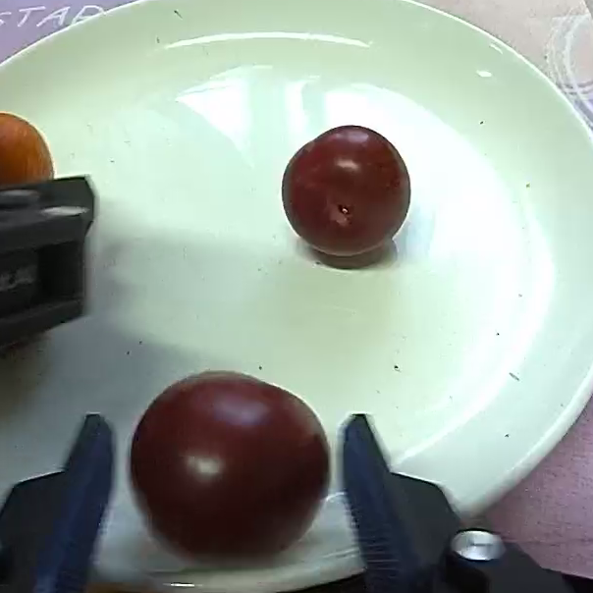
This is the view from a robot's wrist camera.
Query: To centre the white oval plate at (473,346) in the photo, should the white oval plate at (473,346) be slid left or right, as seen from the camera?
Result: Left.
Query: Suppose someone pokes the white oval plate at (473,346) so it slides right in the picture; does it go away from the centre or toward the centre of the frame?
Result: Away from the centre.
